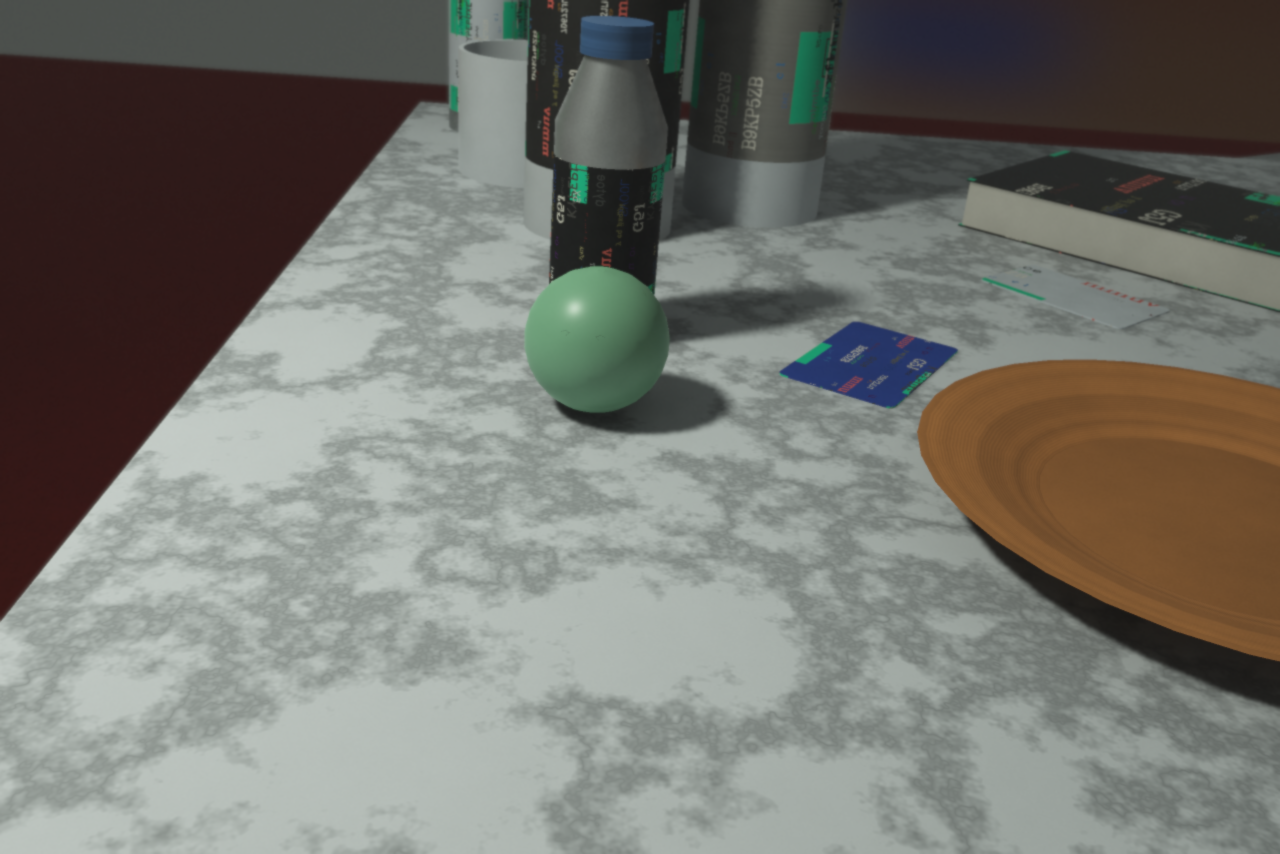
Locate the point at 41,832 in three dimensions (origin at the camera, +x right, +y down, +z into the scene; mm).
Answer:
(-130, 88, 250)

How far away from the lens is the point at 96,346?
89.45 inches

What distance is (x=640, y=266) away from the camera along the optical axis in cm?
50.3

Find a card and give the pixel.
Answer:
(870, 364)

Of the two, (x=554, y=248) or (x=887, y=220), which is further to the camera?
(x=887, y=220)

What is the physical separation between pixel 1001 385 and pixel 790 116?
0.903ft

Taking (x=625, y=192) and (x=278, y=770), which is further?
(x=625, y=192)

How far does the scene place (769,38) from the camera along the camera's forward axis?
65.9 cm

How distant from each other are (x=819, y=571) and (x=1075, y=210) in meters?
0.42

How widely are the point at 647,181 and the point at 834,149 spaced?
47.6cm

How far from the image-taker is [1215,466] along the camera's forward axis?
0.44 m

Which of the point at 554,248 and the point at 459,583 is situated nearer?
the point at 459,583

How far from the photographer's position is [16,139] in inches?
143.56

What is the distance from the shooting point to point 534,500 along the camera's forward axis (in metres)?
0.39

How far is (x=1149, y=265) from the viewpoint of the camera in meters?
0.67

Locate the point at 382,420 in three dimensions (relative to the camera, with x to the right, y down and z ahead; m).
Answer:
(-0.098, -0.002, 0.438)

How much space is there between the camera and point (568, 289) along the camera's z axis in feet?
1.41

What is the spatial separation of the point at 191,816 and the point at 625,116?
1.044 ft
